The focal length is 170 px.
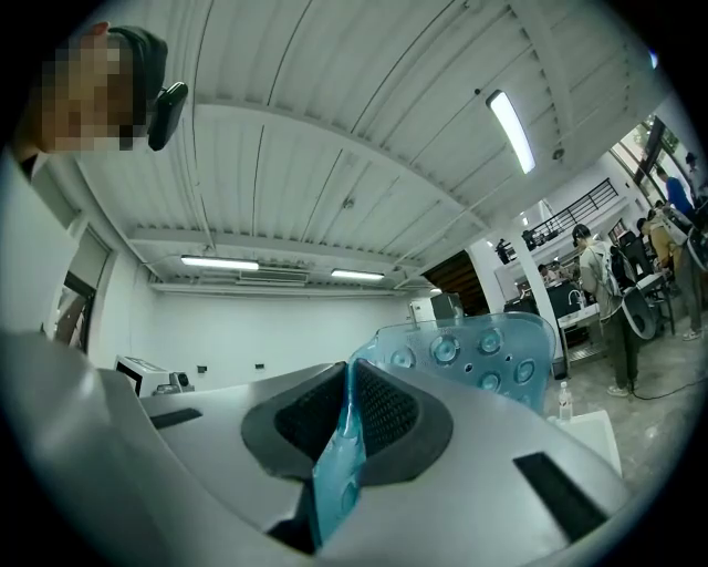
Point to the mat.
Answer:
[475,356]

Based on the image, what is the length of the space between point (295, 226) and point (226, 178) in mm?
1051

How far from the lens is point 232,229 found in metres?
1.952

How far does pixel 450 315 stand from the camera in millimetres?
3264

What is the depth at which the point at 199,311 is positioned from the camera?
8.382 feet

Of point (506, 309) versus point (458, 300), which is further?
point (458, 300)

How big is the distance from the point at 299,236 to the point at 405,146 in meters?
1.794

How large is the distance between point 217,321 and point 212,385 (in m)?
1.220

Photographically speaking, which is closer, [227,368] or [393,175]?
[393,175]

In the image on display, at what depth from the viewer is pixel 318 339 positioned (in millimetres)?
3545

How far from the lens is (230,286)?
107.33 inches

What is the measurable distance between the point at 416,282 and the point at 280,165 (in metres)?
4.438

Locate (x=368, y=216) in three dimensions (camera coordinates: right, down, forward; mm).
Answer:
(218, -879, 2220)

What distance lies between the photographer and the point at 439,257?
342.8 cm

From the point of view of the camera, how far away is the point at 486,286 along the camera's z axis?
272.6cm

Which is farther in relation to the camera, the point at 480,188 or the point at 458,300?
the point at 458,300

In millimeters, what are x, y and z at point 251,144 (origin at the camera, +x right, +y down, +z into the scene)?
(-889, -1186, 1084)

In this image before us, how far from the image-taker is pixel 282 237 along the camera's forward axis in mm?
2324
